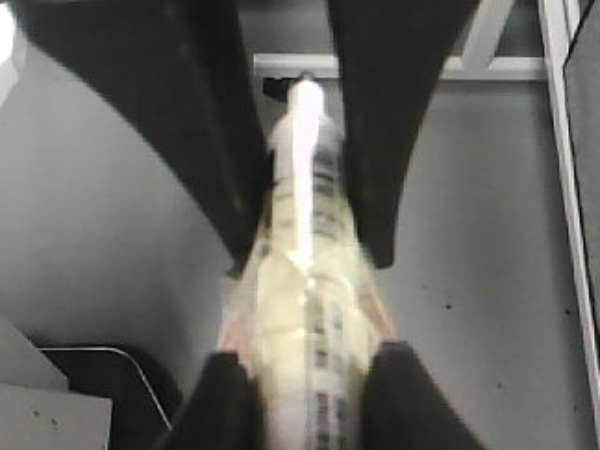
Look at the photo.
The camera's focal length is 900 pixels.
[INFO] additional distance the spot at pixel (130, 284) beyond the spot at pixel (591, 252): 47.3cm
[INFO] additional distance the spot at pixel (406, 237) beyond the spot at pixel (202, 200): 101.5cm
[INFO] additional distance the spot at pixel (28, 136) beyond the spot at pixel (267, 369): 111.0cm
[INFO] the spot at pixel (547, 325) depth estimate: 110.7cm
